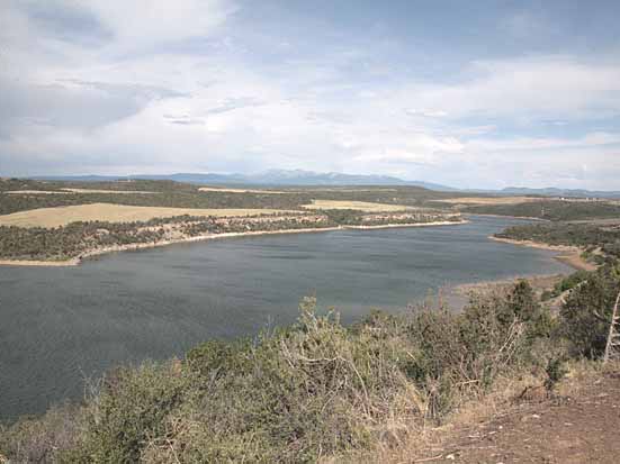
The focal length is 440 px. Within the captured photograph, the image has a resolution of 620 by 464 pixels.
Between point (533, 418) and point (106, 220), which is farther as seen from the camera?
point (106, 220)

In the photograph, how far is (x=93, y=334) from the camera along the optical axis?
26584mm

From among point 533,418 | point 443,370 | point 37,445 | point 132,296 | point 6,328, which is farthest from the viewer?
point 132,296

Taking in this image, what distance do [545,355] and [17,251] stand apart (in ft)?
195

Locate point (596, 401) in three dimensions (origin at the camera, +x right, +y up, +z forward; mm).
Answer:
(4527, -2682, 6787)

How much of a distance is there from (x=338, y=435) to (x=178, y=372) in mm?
5025

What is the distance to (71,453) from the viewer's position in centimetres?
770

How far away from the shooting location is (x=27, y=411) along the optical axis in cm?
1740

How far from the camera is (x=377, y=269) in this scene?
162 ft

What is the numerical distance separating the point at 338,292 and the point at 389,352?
28.6 metres

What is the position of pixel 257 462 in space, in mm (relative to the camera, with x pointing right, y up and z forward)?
(-751, -3296, 6290)

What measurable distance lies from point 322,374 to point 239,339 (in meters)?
15.1

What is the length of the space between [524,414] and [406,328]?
14.8 feet

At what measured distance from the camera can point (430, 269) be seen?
4905cm

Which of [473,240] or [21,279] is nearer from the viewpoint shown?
[21,279]

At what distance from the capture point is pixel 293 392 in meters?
7.69

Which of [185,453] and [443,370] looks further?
[443,370]

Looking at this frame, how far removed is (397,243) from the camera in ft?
248

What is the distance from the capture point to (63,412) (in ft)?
50.2

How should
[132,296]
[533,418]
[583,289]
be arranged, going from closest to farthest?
[533,418] < [583,289] < [132,296]

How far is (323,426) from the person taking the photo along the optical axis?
6976 mm

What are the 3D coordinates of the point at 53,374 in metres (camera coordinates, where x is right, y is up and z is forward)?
(-11.90, -6.65, 20.76)

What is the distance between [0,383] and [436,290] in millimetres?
30363
